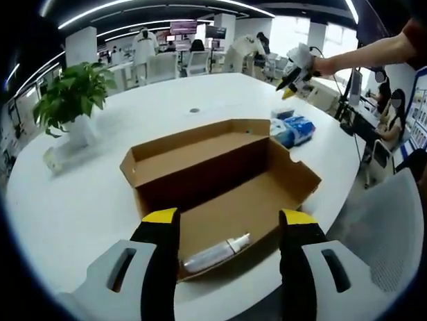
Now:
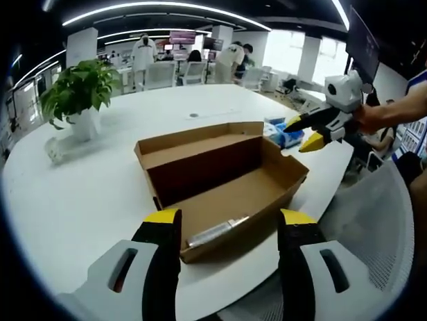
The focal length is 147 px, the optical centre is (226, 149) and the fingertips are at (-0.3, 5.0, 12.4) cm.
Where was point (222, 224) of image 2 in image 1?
[221, 244]
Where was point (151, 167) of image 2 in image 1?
[141, 184]
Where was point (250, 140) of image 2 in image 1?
[256, 142]
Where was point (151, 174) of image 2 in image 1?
[141, 191]
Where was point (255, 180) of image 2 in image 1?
[261, 187]
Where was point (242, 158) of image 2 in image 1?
[246, 163]
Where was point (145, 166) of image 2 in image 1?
[134, 183]
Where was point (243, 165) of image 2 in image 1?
[248, 170]
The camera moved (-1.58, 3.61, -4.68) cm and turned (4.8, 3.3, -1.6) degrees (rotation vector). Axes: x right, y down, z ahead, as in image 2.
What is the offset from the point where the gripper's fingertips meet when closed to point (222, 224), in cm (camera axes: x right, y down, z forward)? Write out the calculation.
Match in image 1: (221, 244)
Lens distortion: too large to triangulate
Depth by eye ≈ 23.0 cm
Right of the camera ≈ -0.7 cm
Down from the camera ≈ 13.0 cm
From the fingertips = (right, down, depth) - fingertips = (-0.7, 13.0, 23.0) - (-0.3, 5.0, 12.4) = (-0.4, 8.0, 10.6) cm
Between the fingers? no
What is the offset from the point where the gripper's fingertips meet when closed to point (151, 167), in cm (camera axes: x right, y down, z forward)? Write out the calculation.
Match in image 1: (141, 184)
Lens distortion: too large to triangulate
Depth by eye ≈ 23.1 cm
Right of the camera ≈ -13.0 cm
Down from the camera ≈ 3.2 cm
From the fingertips = (right, down, depth) - fingertips = (-13.0, 3.2, 23.1) - (-0.3, 5.0, 12.4) = (-12.7, -1.8, 10.7) cm
Between the fingers? no
